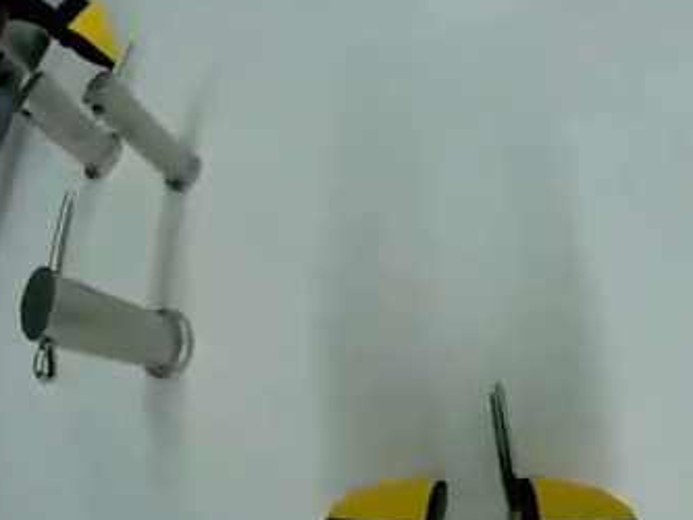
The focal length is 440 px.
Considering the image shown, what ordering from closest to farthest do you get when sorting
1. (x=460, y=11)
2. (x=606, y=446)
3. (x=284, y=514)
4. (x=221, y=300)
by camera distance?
1. (x=606, y=446)
2. (x=284, y=514)
3. (x=221, y=300)
4. (x=460, y=11)

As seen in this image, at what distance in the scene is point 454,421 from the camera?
0.124m

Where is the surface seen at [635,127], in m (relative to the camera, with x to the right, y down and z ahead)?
(0.108, -0.054, 0.139)

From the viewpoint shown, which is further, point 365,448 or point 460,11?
point 460,11

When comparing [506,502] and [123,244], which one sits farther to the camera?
[123,244]

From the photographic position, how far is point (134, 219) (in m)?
0.187

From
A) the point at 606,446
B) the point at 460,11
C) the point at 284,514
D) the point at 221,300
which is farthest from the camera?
the point at 460,11

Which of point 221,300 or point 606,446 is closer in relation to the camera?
point 606,446

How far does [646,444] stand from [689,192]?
3.70 inches

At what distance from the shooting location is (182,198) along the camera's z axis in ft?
0.595

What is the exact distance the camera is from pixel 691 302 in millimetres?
113

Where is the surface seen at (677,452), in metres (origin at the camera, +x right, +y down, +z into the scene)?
(0.100, 0.061, 0.099)

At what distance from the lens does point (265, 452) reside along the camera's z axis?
137mm

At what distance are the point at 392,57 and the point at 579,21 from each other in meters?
0.089

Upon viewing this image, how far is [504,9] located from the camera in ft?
0.573

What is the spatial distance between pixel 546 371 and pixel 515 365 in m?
0.010

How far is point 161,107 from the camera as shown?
20.9cm

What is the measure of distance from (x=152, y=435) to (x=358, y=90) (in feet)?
0.522

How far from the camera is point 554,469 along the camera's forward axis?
0.110 m

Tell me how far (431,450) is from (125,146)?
20.2 centimetres

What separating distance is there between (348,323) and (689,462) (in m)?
0.122

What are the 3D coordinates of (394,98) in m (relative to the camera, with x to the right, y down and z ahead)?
(0.017, -0.065, 0.169)

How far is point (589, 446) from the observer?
10.9 cm
